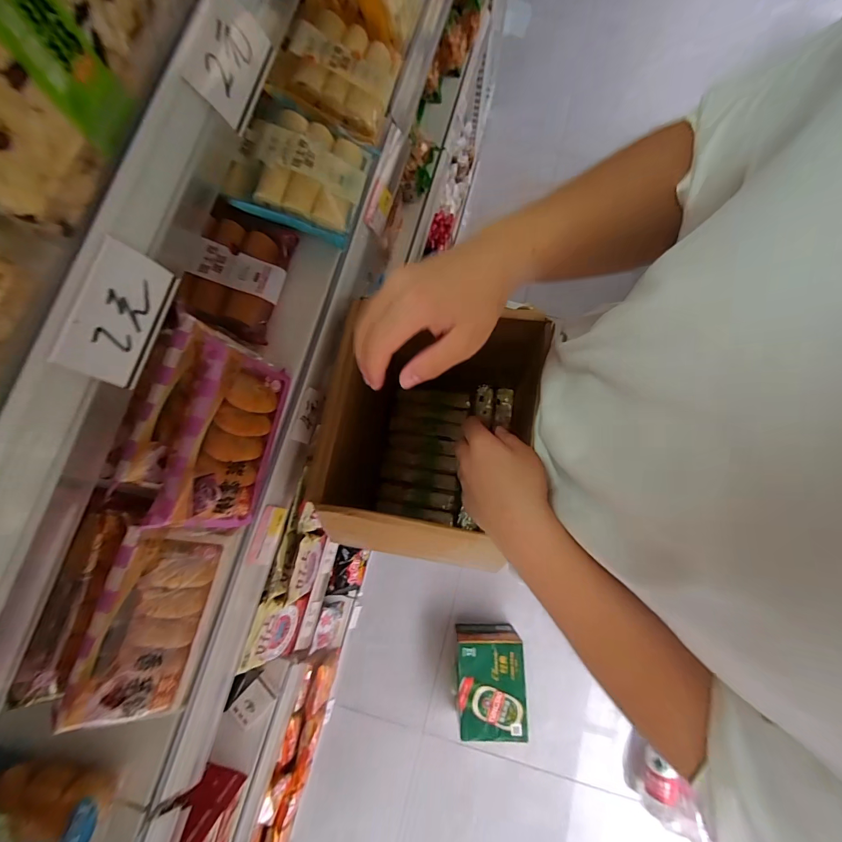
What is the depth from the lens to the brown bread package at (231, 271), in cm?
47.0
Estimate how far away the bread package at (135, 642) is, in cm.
38.5
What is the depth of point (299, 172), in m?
0.462
